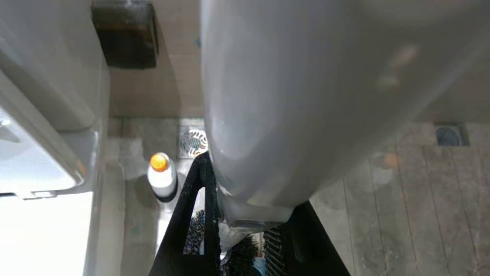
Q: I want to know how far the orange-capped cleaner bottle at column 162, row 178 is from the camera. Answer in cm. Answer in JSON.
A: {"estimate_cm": 62.8}
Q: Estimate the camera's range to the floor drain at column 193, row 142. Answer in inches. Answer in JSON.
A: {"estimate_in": 36.2}
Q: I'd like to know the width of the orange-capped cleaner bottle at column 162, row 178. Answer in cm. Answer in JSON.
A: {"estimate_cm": 5.9}
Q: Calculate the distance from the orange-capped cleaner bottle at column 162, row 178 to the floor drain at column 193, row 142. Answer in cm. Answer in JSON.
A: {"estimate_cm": 31.3}
